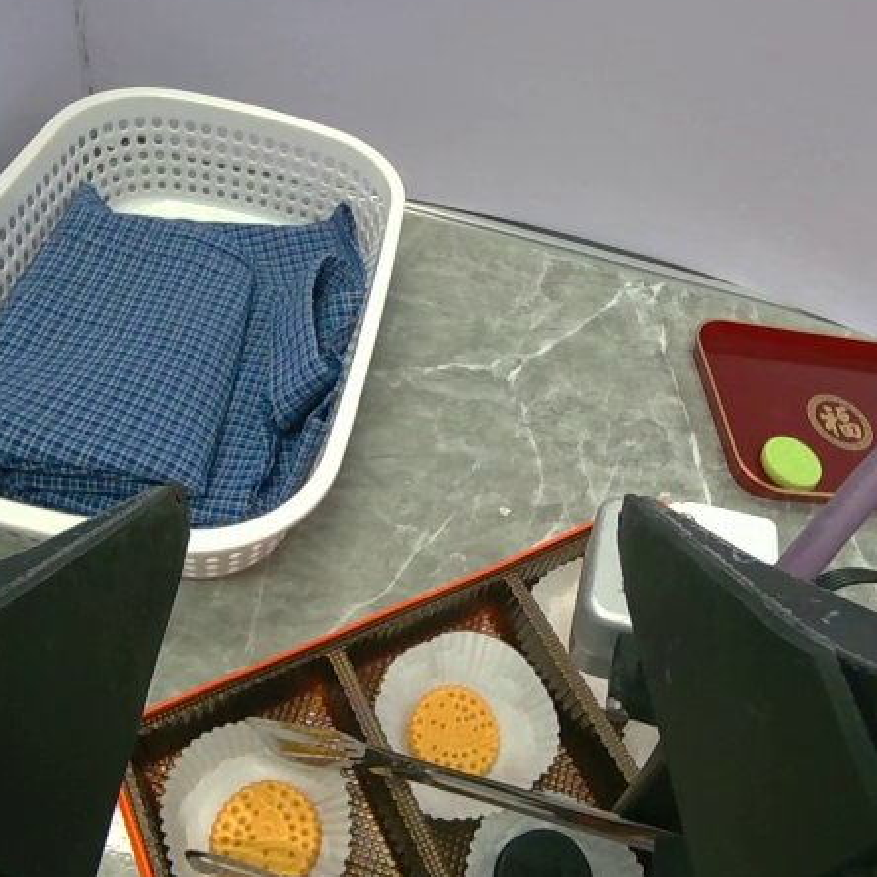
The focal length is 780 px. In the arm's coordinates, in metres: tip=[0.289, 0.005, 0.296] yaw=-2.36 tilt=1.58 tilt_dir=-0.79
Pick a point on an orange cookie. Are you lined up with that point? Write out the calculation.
Orange cookie: pixel (455, 733)
Spot straight below the gripper: (291, 827)
Error right in the picture ≈ 0.077 m
Error up in the picture ≈ 0.048 m
Picture right, in the arm's axes = (cos(yaw), sin(yaw)) = (cos(-2.36), sin(-2.36)) = (-0.710, -0.704)
Picture up, in the arm's axes = (-sin(yaw), cos(yaw)) = (0.704, -0.710)
Move = error right · picture right + error up · picture up = 0.077 · (-0.710, -0.704) + 0.048 · (0.704, -0.710) = (-0.021, -0.088) m
New position = tip + move = (0.289, 0.005) + (-0.021, -0.088) = (0.268, -0.083) m
Length of the move = √((-0.021)² + (-0.088)²) = 0.090 m
Lined up (within 0.02 m)? 0.090 ≥ 0.02, so no
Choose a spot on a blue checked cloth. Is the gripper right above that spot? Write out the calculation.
Blue checked cloth: pixel (160, 352)
Spot straight below the gripper: (291, 827)
Error right in the picture ≈ -0.111 m
Error up in the picture ≈ 0.239 m
Picture right, in the arm's axes = (cos(yaw), sin(yaw)) = (cos(-2.36), sin(-2.36)) = (-0.710, -0.704)
Picture up, in the arm's axes = (-sin(yaw), cos(yaw)) = (0.704, -0.710)
Move = error right · picture right + error up · picture up = -0.111 · (-0.710, -0.704) + 0.239 · (0.704, -0.710) = (0.247, -0.092) m
New position = tip + move = (0.289, 0.005) + (0.247, -0.092) = (0.536, -0.087) m
Length of the move = √(0.247² + (-0.092)²) = 0.264 m
Lined up (within 0.02 m)? 0.264 ≥ 0.02, so no
